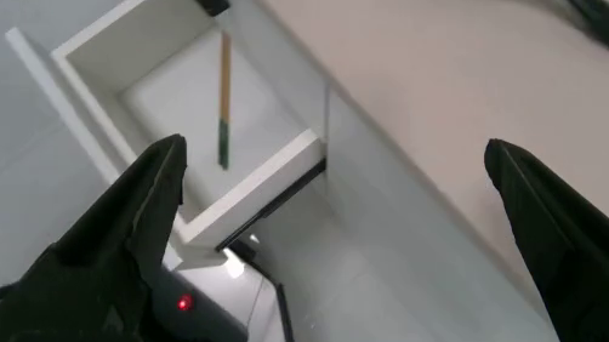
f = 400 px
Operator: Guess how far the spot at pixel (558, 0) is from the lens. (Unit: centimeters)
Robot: 24.0 cm.
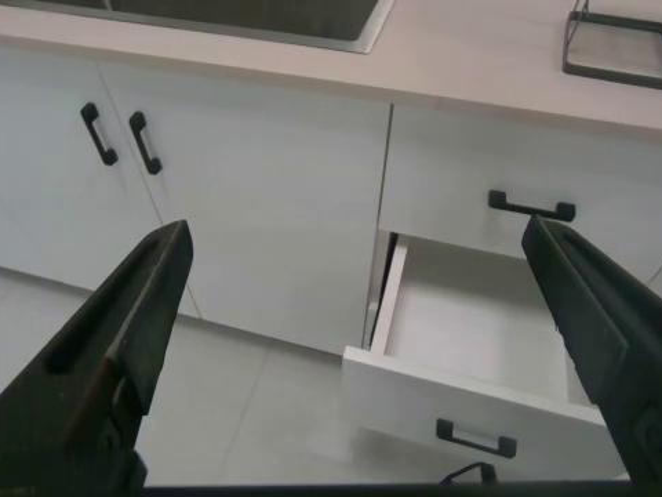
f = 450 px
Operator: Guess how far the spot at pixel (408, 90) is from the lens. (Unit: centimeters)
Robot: 49.4 cm.
